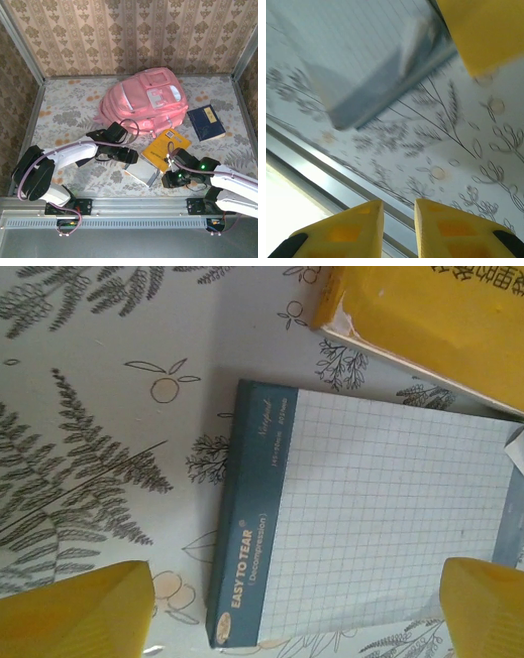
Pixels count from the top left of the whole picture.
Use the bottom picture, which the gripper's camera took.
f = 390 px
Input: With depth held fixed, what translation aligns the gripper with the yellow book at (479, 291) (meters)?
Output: Correction is 0.070 m to the right and 0.056 m up.
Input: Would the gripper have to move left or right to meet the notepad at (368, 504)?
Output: I'm going with right.
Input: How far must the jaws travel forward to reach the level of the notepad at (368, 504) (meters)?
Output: The notepad at (368, 504): 0.052 m.
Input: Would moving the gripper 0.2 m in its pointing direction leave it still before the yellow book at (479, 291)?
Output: No
